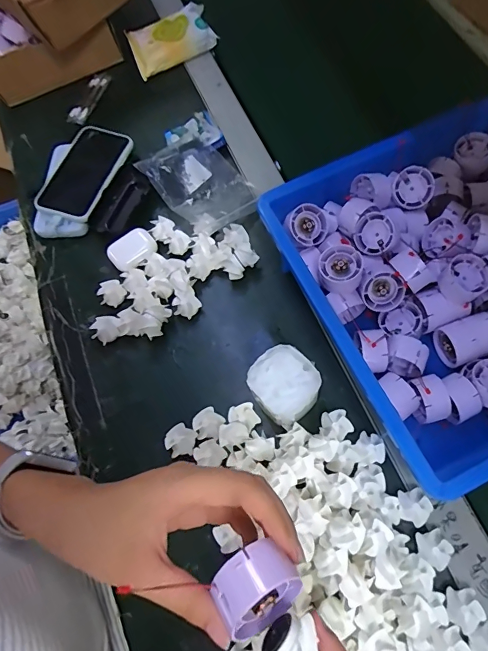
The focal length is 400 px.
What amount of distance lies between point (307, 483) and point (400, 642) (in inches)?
5.99

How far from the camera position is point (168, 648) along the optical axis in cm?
37.1

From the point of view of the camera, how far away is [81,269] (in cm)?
54.8

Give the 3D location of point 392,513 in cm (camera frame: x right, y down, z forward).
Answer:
(14.5, 18.2, 36.9)

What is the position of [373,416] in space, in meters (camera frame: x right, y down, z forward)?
(0.140, 0.099, 0.414)

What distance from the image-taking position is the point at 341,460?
1.289ft

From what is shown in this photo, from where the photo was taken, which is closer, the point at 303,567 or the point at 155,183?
the point at 303,567

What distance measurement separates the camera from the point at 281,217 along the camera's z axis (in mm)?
470

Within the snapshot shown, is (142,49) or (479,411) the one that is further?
(142,49)

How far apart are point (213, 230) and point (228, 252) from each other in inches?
1.67

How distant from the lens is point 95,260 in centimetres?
54.6

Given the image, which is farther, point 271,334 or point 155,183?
point 155,183

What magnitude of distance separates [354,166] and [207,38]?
0.382m

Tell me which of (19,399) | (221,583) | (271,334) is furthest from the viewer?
(19,399)

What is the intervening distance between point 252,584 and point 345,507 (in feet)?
0.556

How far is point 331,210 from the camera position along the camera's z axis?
478 mm

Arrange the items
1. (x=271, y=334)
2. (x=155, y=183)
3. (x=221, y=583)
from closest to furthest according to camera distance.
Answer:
(x=221, y=583), (x=271, y=334), (x=155, y=183)

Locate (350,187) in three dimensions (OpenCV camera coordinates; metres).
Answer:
(0.134, -0.170, 0.487)

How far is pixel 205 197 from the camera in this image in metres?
0.566

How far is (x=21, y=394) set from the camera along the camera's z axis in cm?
73.3

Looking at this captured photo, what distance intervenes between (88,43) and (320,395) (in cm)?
63.8

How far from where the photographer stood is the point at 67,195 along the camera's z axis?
1.838 ft

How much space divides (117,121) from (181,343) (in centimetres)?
39.9
